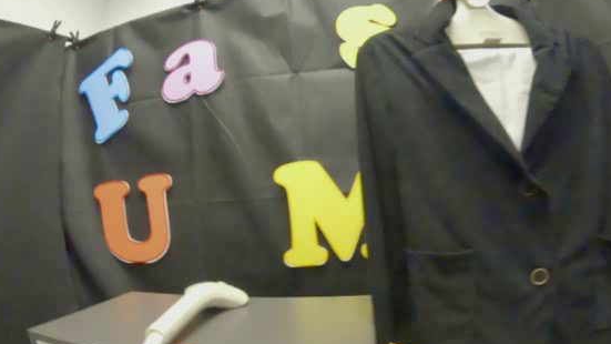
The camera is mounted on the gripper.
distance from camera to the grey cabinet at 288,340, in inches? 16.9 in
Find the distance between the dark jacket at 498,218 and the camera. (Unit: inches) 17.3 in
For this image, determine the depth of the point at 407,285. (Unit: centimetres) 49.0 cm
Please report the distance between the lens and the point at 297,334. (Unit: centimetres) 45.0 cm
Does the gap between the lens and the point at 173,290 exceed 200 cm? No
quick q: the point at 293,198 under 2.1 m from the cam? Yes
